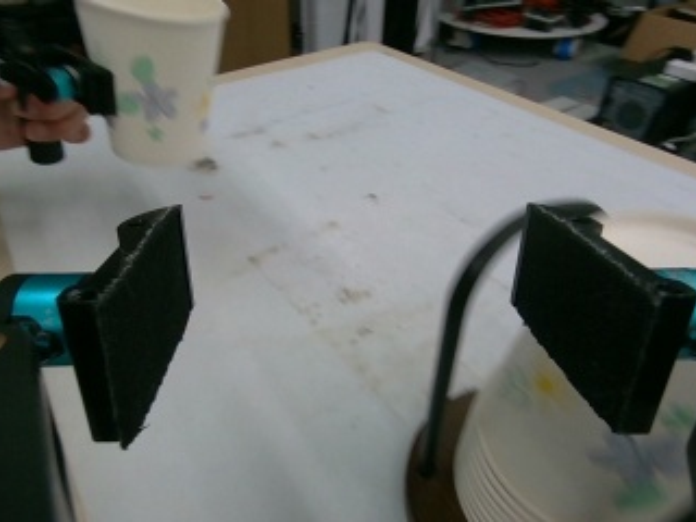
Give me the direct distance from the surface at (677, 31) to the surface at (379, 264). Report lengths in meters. 2.72 m
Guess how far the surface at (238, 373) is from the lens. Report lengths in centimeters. 25 cm
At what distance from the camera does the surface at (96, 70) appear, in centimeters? 22 cm
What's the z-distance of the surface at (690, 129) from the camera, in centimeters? 157 cm
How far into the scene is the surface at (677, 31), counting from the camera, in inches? 91 in
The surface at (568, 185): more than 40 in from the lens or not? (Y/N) N
